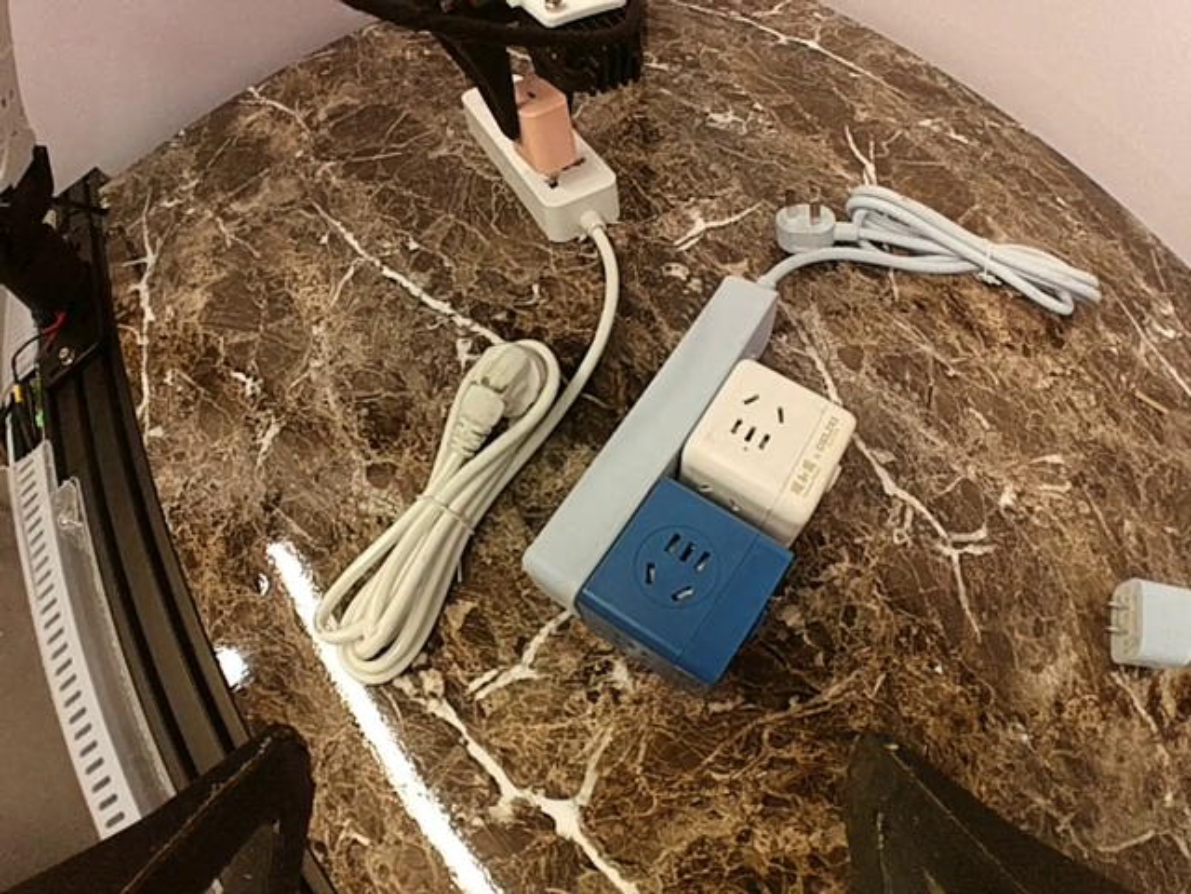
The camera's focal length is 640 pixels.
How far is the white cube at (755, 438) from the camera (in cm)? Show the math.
Actual size ≈ 5.7 cm
Opposite edges: (709, 409), (828, 485)
Size in the image = sqrt((828 - 709)^2 + (485 - 409)^2) = 141 px
Distance = focal length * actual size / size in the image = 640 * 5.7 / 141 = 25.9 cm
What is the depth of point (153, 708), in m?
0.270
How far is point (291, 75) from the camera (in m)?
0.526
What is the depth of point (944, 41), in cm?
44.7
